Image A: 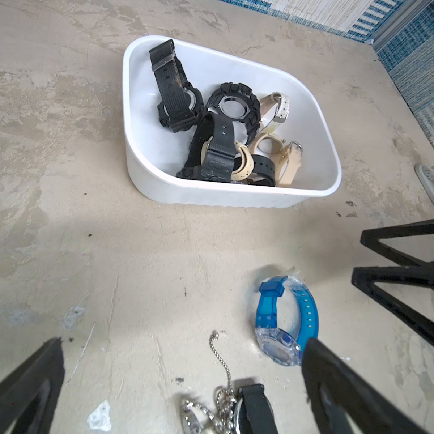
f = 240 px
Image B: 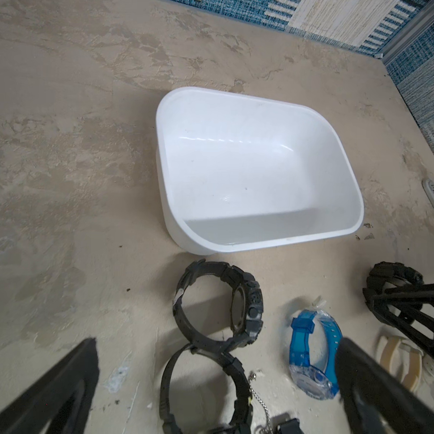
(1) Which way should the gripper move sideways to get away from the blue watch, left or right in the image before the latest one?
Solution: left
